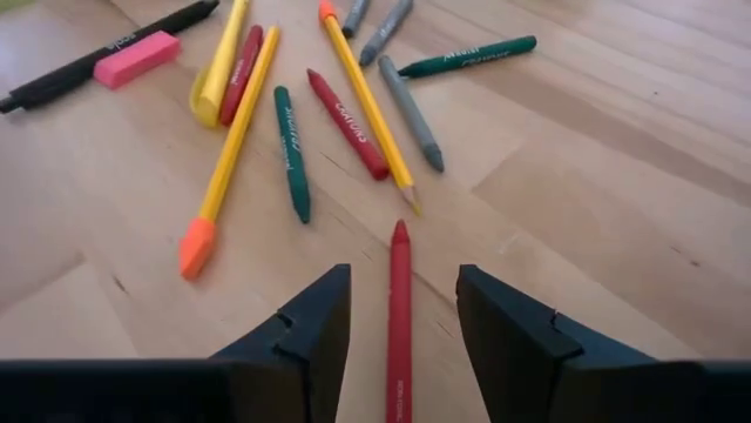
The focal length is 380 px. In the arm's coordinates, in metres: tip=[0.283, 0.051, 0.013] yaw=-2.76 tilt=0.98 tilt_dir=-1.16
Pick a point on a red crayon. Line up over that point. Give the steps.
Red crayon: pixel (399, 311)
Where the gripper would land: (407, 318)
Gap right in the picture ≈ -0.003 m
Gap up in the picture ≈ 0.002 m
Picture right, in the arm's axes = (cos(yaw), sin(yaw)) = (cos(-2.76), sin(-2.76)) = (-0.928, -0.372)
Picture up, in the arm's axes = (-sin(yaw), cos(yaw)) = (0.372, -0.928)
Move = gap right × picture right + gap up × picture up = -0.003 × (-0.928, -0.372) + 0.002 × (0.372, -0.928) = (0.004, -0.001) m
New position = tip + move = (0.283, 0.051) + (0.004, -0.001) = (0.287, 0.050) m
Distance to move = √(0.004² + (-0.001)²) = 0.004 m
Lined up to begin with (within 0.02 m)? 0.004 < 0.02, so yes
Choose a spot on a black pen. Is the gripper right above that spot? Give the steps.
Black pen: pixel (106, 53)
Where the gripper would land: (407, 318)
Gap right in the picture ≈ -0.171 m
Gap up in the picture ≈ 0.160 m
Picture right, in the arm's axes = (cos(yaw), sin(yaw)) = (cos(-2.76), sin(-2.76)) = (-0.928, -0.372)
Picture up, in the arm's axes = (-sin(yaw), cos(yaw)) = (0.372, -0.928)
Move = gap right × picture right + gap up × picture up = -0.171 × (-0.928, -0.372) + 0.160 × (0.372, -0.928) = (0.218, -0.085) m
New position = tip + move = (0.283, 0.051) + (0.218, -0.085) = (0.501, -0.034) m
Distance to move = √(0.218² + (-0.085)²) = 0.234 m
Lined up (within 0.02 m)? 0.234 ≥ 0.02, so no
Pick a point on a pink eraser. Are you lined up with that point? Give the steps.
Pink eraser: pixel (137, 59)
Where the gripper would land: (407, 318)
Gap right in the picture ≈ -0.150 m
Gap up in the picture ≈ 0.155 m
Picture right, in the arm's axes = (cos(yaw), sin(yaw)) = (cos(-2.76), sin(-2.76)) = (-0.928, -0.372)
Picture up, in the arm's axes = (-sin(yaw), cos(yaw)) = (0.372, -0.928)
Move = gap right × picture right + gap up × picture up = -0.150 × (-0.928, -0.372) + 0.155 × (0.372, -0.928) = (0.197, -0.088) m
New position = tip + move = (0.283, 0.051) + (0.197, -0.088) = (0.480, -0.037) m
Distance to move = √(0.197² + (-0.088)²) = 0.216 m
Lined up (within 0.02 m)? 0.216 ≥ 0.02, so no
